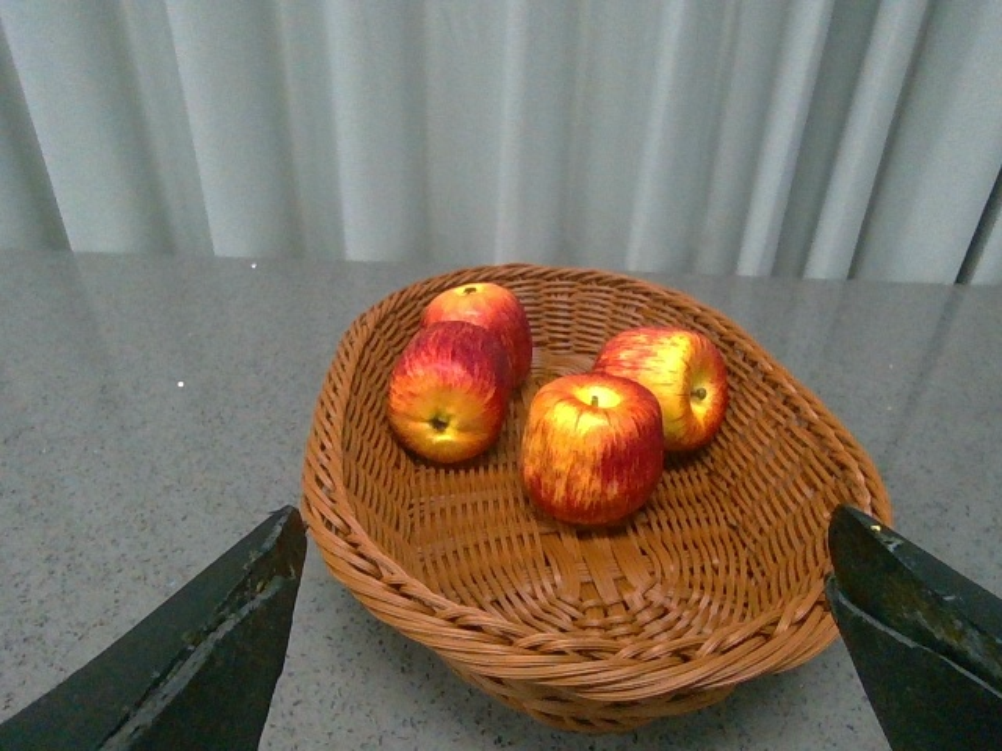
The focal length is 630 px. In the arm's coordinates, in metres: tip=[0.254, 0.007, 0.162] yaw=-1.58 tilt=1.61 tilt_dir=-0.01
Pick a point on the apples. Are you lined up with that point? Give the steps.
Apples: pixel (592, 449)
Spot straight below the gripper: below the image
Error right in the image ≈ 0.034 m
Error up in the image ≈ 0.144 m
Image right, in the arm's axes = (cos(yaw), sin(yaw)) = (cos(-1.58), sin(-1.58)) = (-0.009, -1.000)
Image up, in the arm's axes = (-sin(yaw), cos(yaw)) = (1.000, -0.009)
Move = error right × image right + error up × image up = 0.034 × (-0.009, -1.000) + 0.144 × (1.000, -0.009) = (0.144, -0.035) m
Target = tip + move = (0.254, 0.007) + (0.144, -0.035) = (0.398, -0.028) m
Distance to move = √(0.144² + (-0.035)²) = 0.148 m
Lined up (within 0.02 m)? 0.148 ≥ 0.02, so no
